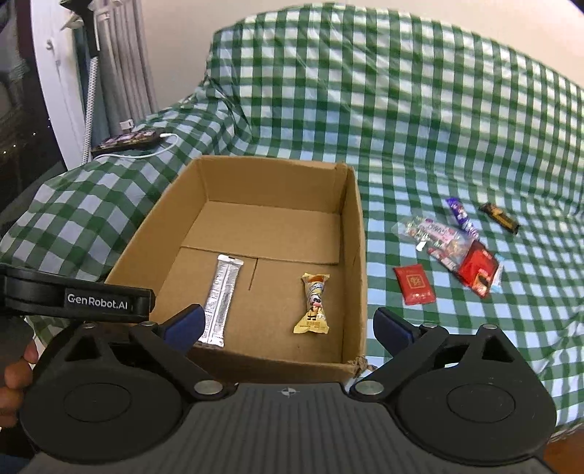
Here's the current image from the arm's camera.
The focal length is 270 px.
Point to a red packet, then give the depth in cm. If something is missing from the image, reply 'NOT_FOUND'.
(x=414, y=284), 40.4 cm
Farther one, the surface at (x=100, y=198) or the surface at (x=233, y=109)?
Of the surface at (x=100, y=198) and the surface at (x=233, y=109), the one farther from the camera is the surface at (x=233, y=109).
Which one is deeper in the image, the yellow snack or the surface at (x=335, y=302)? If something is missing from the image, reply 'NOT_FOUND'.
Looking at the surface at (x=335, y=302) and the yellow snack, the one further back is the surface at (x=335, y=302).
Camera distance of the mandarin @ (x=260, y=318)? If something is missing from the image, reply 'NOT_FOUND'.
NOT_FOUND
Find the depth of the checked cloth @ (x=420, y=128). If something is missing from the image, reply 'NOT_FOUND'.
The depth of the checked cloth @ (x=420, y=128) is 59.7 cm.
